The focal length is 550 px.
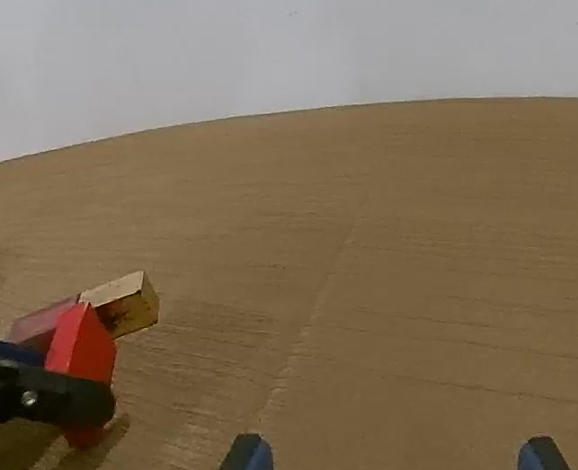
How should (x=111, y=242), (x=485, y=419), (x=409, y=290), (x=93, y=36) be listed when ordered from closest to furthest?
1. (x=485, y=419)
2. (x=409, y=290)
3. (x=111, y=242)
4. (x=93, y=36)

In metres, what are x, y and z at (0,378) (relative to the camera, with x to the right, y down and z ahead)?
(-0.105, 0.047, 0.173)

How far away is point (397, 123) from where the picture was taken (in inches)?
14.29

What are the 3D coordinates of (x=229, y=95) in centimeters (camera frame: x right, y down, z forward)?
(-5.5, -12.4, 48.2)

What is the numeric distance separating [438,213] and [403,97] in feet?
0.599

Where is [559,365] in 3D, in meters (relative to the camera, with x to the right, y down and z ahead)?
(0.090, 0.043, 0.165)

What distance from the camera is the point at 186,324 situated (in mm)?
251

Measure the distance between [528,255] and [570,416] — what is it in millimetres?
83

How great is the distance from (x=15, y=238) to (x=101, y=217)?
3.80 inches

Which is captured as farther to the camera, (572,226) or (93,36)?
(93,36)

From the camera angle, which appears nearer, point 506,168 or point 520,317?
point 520,317

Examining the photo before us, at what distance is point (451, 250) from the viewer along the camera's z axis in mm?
233

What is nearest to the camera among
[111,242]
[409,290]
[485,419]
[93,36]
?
[485,419]

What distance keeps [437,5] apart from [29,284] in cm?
34.3

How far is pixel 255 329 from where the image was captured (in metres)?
0.232

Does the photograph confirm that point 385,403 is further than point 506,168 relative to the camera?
No

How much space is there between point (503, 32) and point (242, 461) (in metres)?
0.358

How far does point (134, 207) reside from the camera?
38.4 cm

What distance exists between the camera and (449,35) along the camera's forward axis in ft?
1.232

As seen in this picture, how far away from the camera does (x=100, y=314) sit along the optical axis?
25.3 cm

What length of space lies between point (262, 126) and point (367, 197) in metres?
0.168

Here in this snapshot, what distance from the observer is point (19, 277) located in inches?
14.21

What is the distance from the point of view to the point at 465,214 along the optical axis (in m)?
0.254
